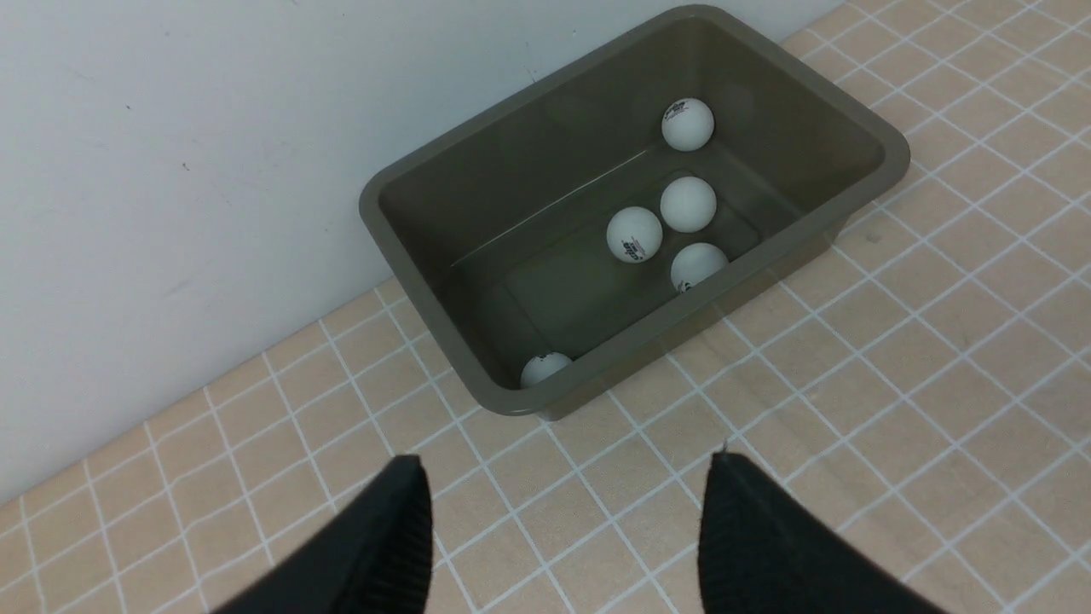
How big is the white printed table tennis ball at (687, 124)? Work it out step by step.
Real size ≈ 4.0 cm
Edge pixels: (687, 98), (687, 151)
Size in the image = 151 − 98 = 53 px
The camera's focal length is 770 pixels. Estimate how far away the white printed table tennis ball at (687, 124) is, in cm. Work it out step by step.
Depth = focal length × real size / size in the image = 770 × 4.0 / 53 = 58.1 cm
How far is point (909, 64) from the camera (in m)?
0.628
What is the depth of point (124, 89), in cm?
41.5
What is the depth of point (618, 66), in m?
0.568
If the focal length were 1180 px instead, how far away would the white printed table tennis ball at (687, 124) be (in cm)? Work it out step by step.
Depth = focal length × real size / size in the image = 1180 × 4.0 / 53 = 89.1 cm
